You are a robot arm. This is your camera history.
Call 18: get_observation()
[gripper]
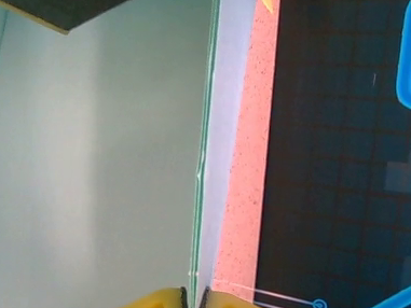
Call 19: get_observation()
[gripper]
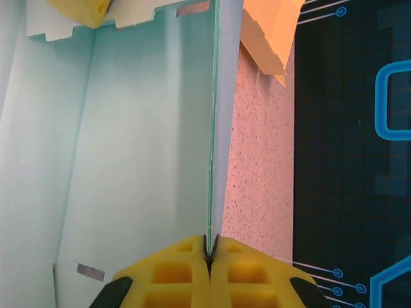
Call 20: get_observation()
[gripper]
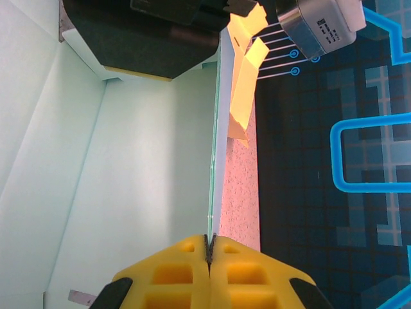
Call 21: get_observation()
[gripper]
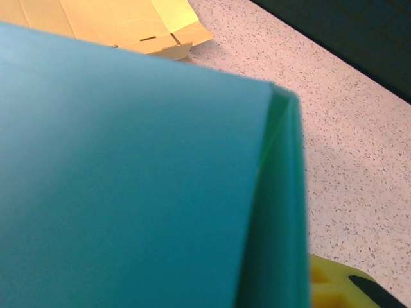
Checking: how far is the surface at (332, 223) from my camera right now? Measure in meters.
0.262
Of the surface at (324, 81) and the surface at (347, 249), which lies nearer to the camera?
surface at (347, 249)
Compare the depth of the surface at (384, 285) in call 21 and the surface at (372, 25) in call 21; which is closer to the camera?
surface at (384, 285) in call 21
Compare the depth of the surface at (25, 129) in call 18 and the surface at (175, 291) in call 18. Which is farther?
surface at (25, 129) in call 18
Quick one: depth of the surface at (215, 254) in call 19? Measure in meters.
0.075
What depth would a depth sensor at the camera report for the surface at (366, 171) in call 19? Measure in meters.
0.457
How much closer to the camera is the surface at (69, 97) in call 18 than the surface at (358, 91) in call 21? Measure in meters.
0.216
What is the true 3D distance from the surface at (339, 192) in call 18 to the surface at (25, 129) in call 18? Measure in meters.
0.436
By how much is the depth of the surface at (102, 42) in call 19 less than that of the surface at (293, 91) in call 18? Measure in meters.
0.366
